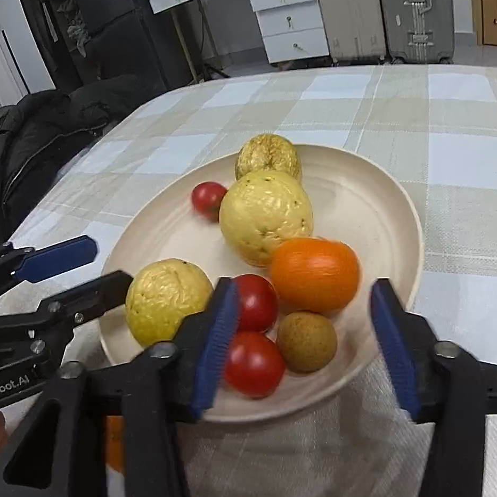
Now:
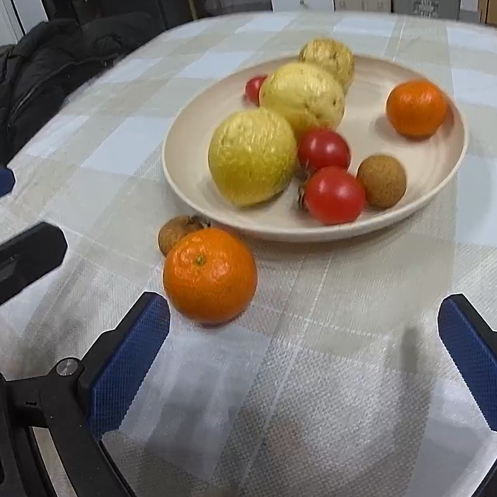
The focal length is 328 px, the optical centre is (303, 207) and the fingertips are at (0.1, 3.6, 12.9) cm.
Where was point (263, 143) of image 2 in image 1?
[166, 313]
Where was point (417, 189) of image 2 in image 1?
[357, 341]
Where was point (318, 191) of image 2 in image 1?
[232, 361]
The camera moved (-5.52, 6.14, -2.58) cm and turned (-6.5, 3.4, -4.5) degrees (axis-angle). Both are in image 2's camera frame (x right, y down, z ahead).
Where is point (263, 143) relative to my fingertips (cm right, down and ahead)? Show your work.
In image 1: (166, 313)
Lens distortion: too large to triangulate
Depth ≈ 16.7 cm
Right of the camera ≈ -2.1 cm
Down from the camera ≈ -3.4 cm
Offset = (right, down, depth) - fingertips = (-2.1, -3.4, 16.7) - (0.1, 3.6, 12.9) = (-2.2, -7.0, 3.8) cm
Between the fingers? no
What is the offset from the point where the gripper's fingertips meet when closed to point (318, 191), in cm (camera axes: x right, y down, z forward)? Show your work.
In image 1: (232, 361)
Lens distortion: too large to triangulate
Depth ≈ 16.5 cm
Right of the camera = (x - centre x) × depth / focal length = (318 - 303) × 16.5 / 328 = 0.8 cm
Down from the camera = (y - centre y) × depth / focal length = (191 - 207) × 16.5 / 328 = -0.8 cm
Offset = (right, down, depth) - fingertips = (0.8, -0.8, 16.5) - (0.1, 3.6, 12.9) = (0.7, -4.4, 3.6) cm
Between the fingers? no
